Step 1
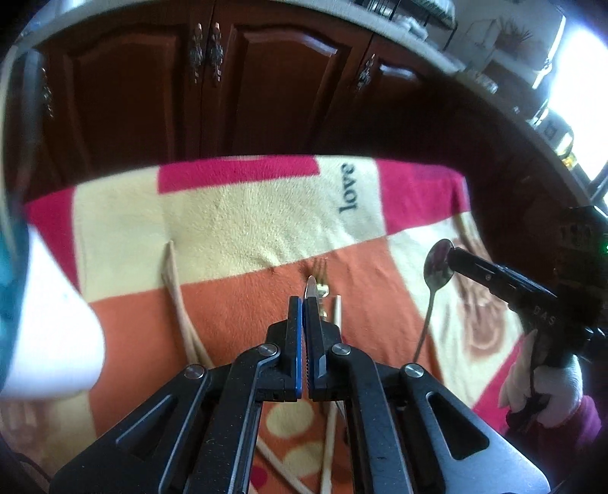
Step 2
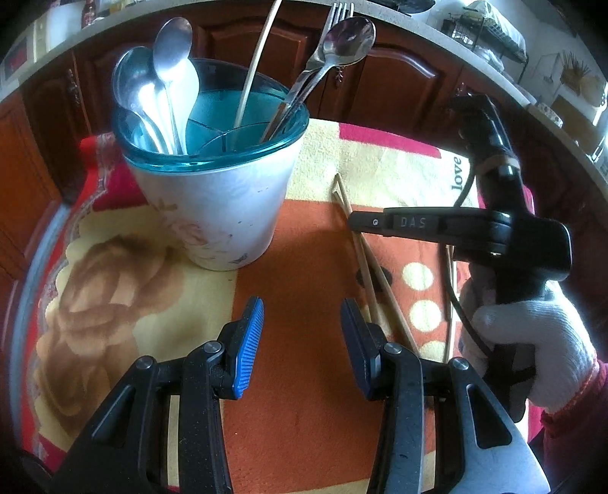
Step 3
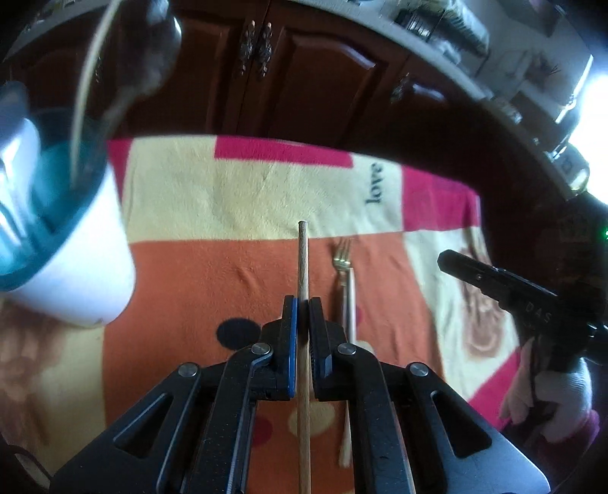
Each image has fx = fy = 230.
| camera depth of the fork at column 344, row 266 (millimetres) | 245 |
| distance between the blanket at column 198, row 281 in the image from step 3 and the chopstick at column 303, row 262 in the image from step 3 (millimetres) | 104 |
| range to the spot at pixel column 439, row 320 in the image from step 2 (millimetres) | 189 |
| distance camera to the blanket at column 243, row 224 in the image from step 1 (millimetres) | 210 |
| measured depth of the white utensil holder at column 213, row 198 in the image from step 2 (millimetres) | 108 |
